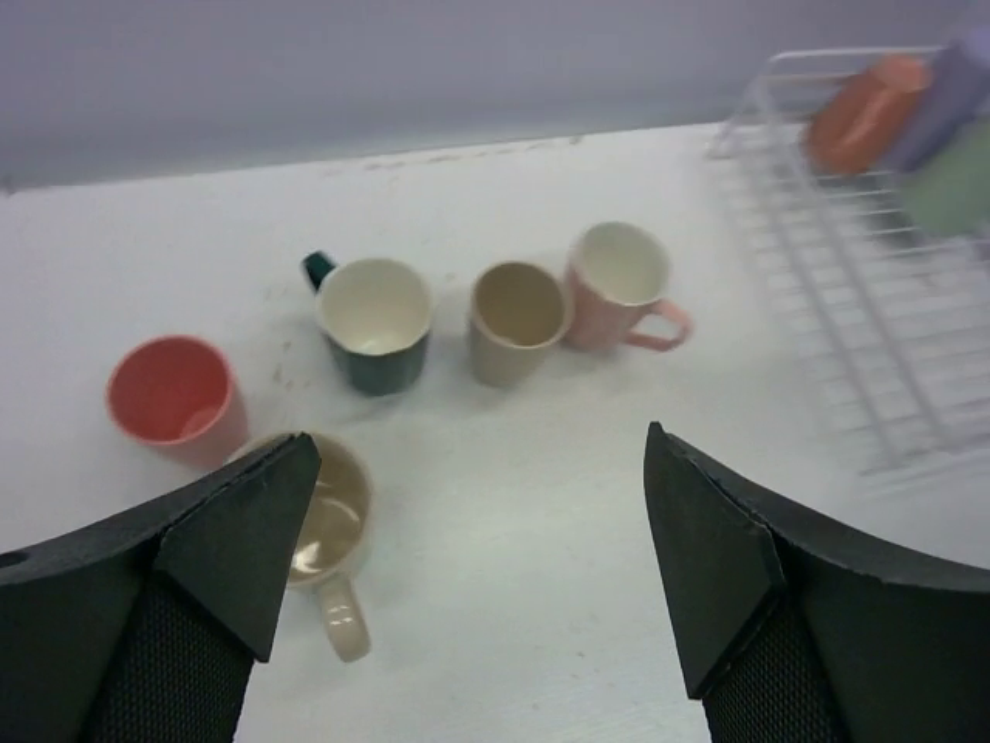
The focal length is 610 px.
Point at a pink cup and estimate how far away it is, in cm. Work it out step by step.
Pixel: (174, 395)
Edge pixels: (119, 363), (246, 430)
Size in pixels = sqrt((246 - 119)^2 + (430 - 363)^2) = 144 px
Actual size: about 9.7 cm
Distance = focal length * actual size / size in pixels = 610 * 9.7 / 144 = 41.1 cm
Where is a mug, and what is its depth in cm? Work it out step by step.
Pixel: (373, 301)
Edge pixels: (361, 260), (395, 392)
Size in pixels = sqrt((395 - 361)^2 + (392 - 260)^2) = 136 px
Actual size: about 10.7 cm
Distance = focal length * actual size / size in pixels = 610 * 10.7 / 136 = 48.0 cm
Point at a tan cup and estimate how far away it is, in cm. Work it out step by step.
Pixel: (520, 308)
Edge pixels: (471, 324), (568, 324)
Size in pixels = 568 - 471 = 97 px
Actual size: about 7.6 cm
Distance = focal length * actual size / size in pixels = 610 * 7.6 / 97 = 47.8 cm
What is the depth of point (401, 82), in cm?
60.0
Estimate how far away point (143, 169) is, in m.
0.590
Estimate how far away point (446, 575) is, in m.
0.472
